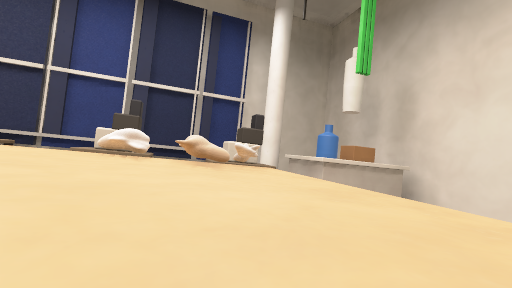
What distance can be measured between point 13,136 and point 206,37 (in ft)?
11.574

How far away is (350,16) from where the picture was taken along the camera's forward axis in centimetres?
521.7

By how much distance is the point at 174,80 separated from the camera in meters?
4.578

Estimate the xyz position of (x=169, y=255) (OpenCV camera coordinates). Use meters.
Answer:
(-0.064, 0.083, 0.186)

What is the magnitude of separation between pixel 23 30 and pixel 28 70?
2.025 feet

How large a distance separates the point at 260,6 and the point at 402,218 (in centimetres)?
567.8

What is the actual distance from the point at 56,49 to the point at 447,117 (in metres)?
5.719

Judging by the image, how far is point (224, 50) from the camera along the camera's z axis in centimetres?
487.1

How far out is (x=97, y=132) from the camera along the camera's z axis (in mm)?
2716

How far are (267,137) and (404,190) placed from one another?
216.4cm

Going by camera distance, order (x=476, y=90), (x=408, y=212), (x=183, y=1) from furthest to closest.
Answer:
(x=183, y=1), (x=476, y=90), (x=408, y=212)

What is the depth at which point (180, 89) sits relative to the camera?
4.533 meters

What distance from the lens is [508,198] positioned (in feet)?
8.153

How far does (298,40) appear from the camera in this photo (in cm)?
551.2

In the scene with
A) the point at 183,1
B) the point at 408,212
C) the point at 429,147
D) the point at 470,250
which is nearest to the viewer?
the point at 470,250

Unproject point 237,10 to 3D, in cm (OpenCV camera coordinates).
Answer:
(-37.4, -270.2, 508.2)

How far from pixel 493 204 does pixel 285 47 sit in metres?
3.415

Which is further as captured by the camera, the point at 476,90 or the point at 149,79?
the point at 149,79

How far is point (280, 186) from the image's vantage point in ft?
2.246

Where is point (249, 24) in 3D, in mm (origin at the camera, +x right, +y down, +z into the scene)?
(-128, -2361, 4961)

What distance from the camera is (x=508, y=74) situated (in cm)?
259.3

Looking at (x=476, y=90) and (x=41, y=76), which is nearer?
(x=476, y=90)

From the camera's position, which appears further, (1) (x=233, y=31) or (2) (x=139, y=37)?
(1) (x=233, y=31)
